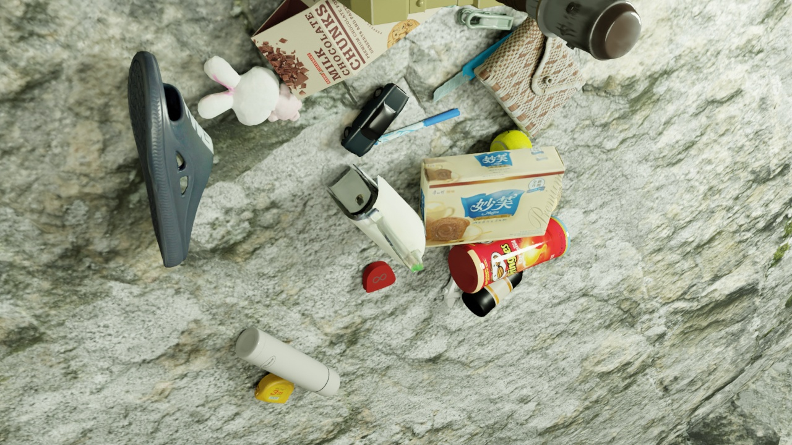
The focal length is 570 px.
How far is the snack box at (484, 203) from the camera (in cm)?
88.3
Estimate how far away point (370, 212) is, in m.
0.766
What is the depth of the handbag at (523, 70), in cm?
83.9
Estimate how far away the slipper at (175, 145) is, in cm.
65.9
